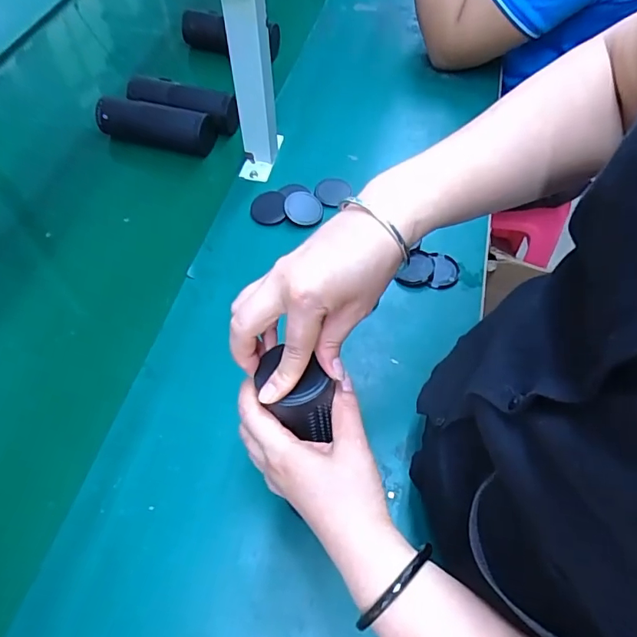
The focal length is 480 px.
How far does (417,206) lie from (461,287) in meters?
0.29

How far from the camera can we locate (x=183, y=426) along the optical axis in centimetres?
48.9

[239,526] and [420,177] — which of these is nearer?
[420,177]

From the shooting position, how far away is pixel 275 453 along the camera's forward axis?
0.31 metres

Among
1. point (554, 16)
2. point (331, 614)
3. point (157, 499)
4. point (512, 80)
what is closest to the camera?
point (331, 614)

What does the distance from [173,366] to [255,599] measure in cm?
24.5

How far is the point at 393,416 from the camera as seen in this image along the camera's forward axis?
48.5 cm

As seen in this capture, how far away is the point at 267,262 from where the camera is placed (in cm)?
61.3

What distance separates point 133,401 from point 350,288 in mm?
309

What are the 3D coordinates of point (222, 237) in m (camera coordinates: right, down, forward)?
(-0.120, -0.102, 0.602)

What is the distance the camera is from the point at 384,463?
0.46 meters

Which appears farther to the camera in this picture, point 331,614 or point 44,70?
point 44,70

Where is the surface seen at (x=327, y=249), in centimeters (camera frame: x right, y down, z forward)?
(0.5, -4.1, 28.9)

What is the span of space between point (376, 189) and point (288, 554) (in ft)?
1.05

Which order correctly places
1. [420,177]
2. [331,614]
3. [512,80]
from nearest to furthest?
[420,177] < [331,614] < [512,80]

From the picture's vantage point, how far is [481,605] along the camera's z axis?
0.26 meters

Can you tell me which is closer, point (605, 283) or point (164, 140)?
point (605, 283)

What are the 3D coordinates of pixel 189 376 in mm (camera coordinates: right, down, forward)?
(-141, 64, 526)

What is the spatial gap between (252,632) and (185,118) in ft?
2.05

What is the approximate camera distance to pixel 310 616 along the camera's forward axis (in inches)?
15.54

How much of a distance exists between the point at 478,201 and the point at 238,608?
0.37 m

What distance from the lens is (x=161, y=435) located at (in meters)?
0.48

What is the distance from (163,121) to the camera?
677 mm
